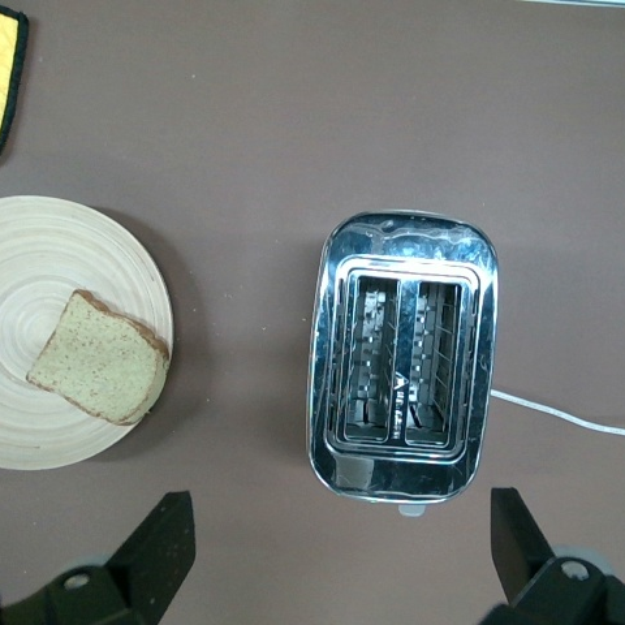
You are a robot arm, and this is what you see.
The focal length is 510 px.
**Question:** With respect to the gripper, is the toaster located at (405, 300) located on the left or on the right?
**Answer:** Right

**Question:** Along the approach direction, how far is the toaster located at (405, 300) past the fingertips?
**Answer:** 27.0 centimeters

